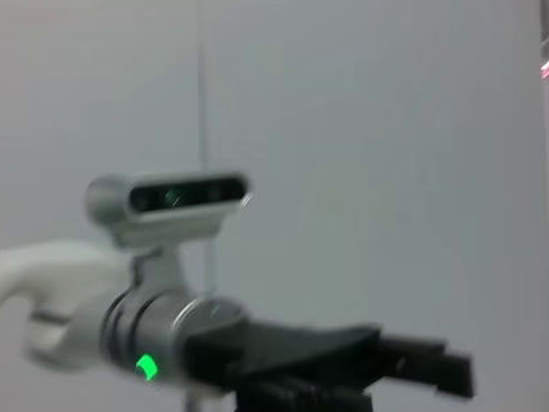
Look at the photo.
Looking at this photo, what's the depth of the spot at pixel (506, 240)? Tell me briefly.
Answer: About 953 mm from the camera.
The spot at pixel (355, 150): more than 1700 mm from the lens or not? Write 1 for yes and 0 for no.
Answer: 0
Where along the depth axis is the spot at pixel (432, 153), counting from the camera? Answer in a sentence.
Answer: I'd estimate 937 mm.
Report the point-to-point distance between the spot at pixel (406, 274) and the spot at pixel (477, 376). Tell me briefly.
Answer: About 146 mm apart.
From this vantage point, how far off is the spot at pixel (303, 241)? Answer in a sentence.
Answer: I'd say 904 mm.
